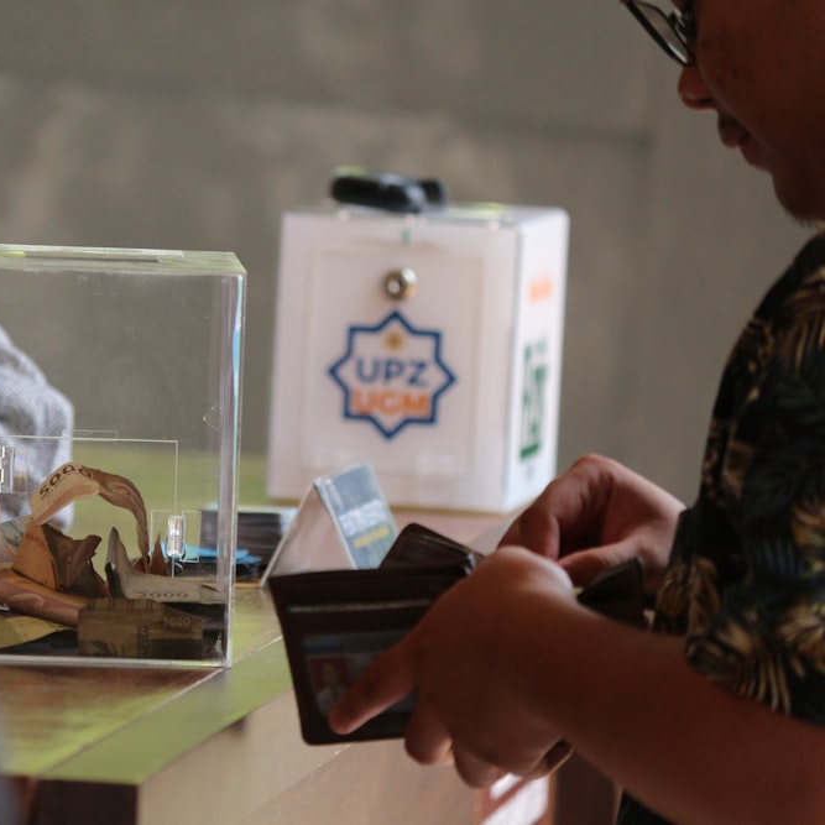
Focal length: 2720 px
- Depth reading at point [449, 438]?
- around 8.9 feet
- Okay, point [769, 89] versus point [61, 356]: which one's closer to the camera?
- point [769, 89]
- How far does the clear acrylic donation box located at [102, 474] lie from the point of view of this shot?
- around 6.0 feet
